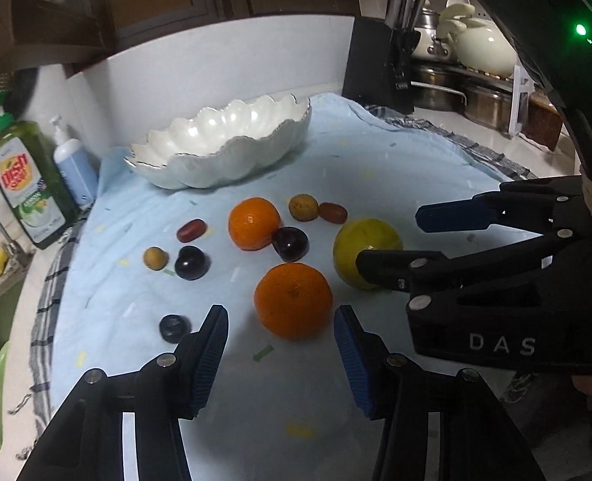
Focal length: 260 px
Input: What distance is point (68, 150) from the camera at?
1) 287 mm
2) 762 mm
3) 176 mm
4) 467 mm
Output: 1)
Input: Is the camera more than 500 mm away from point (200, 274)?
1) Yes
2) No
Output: 2)
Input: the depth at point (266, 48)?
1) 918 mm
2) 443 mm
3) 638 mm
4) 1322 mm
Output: 2)
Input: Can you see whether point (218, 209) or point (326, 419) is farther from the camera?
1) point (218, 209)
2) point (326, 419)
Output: 1)
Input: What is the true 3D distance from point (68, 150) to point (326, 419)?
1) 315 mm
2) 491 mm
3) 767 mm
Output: 2)
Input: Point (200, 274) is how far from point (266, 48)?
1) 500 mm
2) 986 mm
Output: 1)
